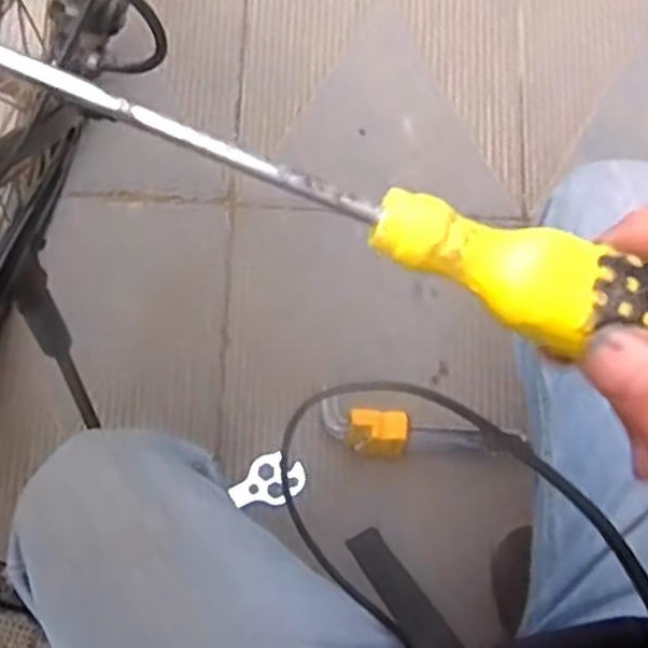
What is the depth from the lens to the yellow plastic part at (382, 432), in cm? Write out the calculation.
Edges: (347, 432), (409, 432)
Real size across the view ≈ 5.7 cm
Apparent size = 409 - 347 = 62 px
Focal length ≈ 830 px
Depth = focal length * real size / apparent size = 830 * 5.7 / 62 = 76.3 cm
